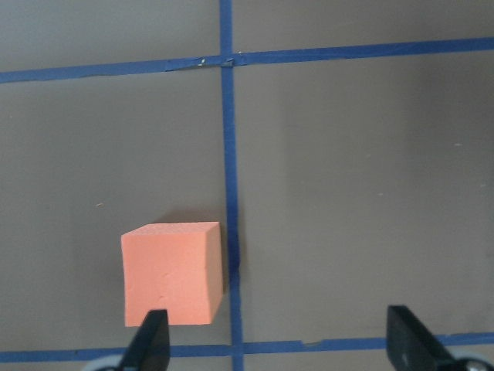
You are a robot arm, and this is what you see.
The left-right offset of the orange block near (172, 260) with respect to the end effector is 6 centimetres to the left.
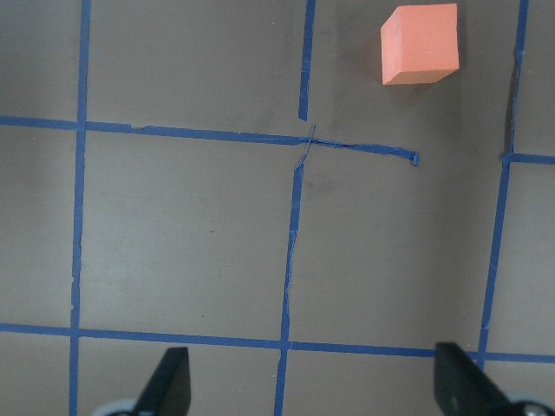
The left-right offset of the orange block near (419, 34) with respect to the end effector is 12 centimetres to the right.
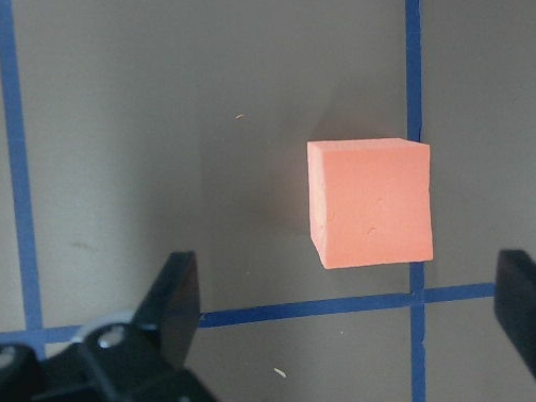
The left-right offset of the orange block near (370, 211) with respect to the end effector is 2 centimetres to the right.
